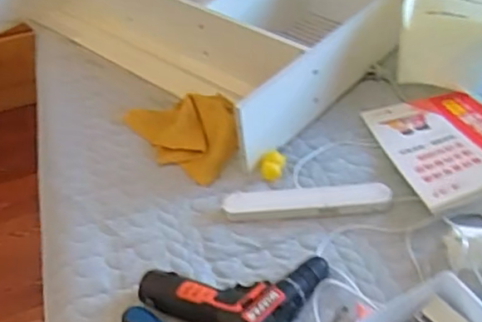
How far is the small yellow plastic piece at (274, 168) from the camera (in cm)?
95.7
